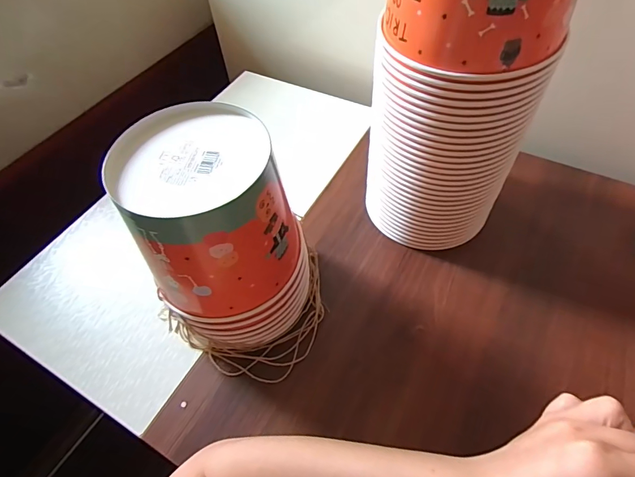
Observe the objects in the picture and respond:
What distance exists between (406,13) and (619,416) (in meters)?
0.318

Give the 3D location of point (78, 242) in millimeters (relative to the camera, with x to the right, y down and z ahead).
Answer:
(-322, 6, 531)

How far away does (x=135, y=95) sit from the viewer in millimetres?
777

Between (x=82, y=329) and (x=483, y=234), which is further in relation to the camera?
(x=483, y=234)

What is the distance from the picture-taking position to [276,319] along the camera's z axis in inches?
17.34

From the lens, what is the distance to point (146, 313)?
1.531 ft

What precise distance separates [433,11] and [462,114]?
91 mm

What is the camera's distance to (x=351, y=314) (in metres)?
0.455

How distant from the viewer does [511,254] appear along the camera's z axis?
0.489 meters

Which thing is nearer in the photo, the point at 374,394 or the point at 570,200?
the point at 374,394

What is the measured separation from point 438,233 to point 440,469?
27.6cm

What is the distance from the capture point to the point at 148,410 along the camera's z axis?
40.1 centimetres

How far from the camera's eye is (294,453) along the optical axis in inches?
11.56

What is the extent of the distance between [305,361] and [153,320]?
0.611 ft

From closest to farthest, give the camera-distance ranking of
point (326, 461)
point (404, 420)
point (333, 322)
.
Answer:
point (326, 461)
point (404, 420)
point (333, 322)

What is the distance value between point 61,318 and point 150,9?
0.909 m

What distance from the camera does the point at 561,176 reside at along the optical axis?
0.558 meters

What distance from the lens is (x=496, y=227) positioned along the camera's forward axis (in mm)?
512

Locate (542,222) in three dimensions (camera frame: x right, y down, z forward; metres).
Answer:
(0.295, -0.021, 0.516)

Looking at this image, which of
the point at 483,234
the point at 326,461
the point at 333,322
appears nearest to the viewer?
the point at 326,461

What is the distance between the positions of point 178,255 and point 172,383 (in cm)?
18.2

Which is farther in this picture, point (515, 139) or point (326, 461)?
point (515, 139)

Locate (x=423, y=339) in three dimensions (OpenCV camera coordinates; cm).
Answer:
(11.8, 11.2, 43.7)
